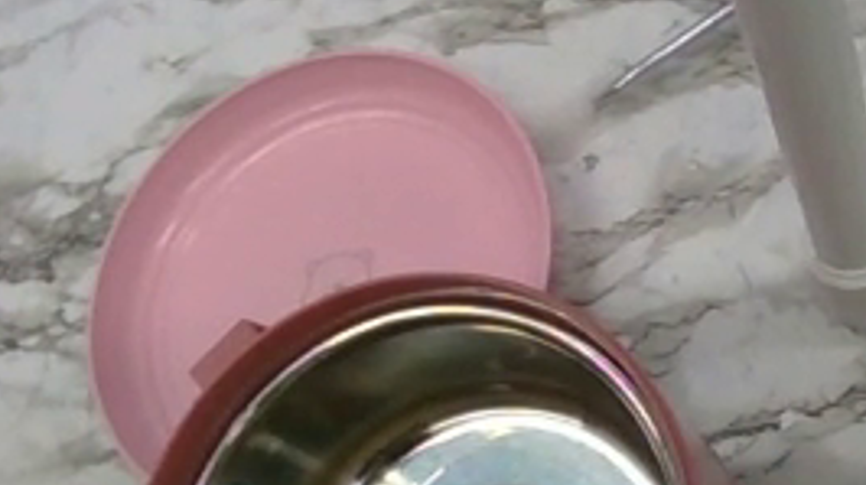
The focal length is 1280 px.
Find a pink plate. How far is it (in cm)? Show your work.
Pixel: (353, 167)
Edges: (91, 324), (519, 126)
Span in pixels = √((519 - 91)² + (324 - 126)²) = 472 px
True span ≈ 19.3 cm
Distance = focal length × true span / span in pixels = 1280 × 19.3 / 472 = 52.3 cm
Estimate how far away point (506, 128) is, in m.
0.491
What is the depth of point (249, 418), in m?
0.328
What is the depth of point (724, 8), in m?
0.504
